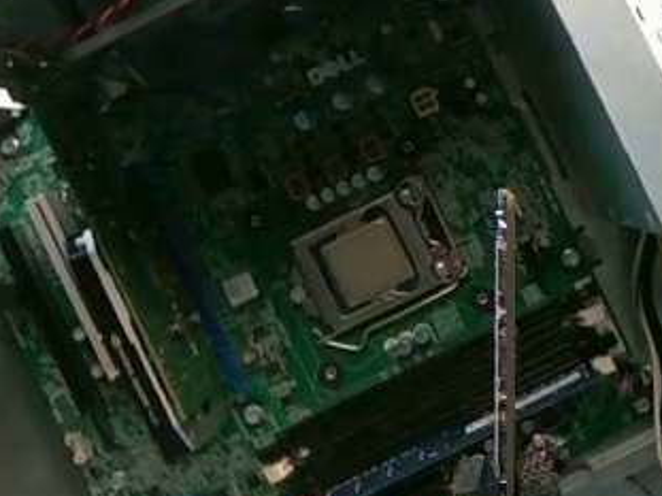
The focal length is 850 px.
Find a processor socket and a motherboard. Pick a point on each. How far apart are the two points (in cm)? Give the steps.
Processor socket: pixel (382, 258), depth ≈ 36.9 cm
Motherboard: pixel (235, 254), depth ≈ 37.4 cm
Offset in the image plane ≈ 6.6 cm
Depth offset = 37.4 − 36.9 = 0.5 cm
Straight-line distance = √(offset in the image plane² + depth offset²) = √(6.6² + 0.5²) = 6.6 cm
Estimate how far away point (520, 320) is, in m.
0.371
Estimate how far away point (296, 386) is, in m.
0.373
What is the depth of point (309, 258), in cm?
37.0
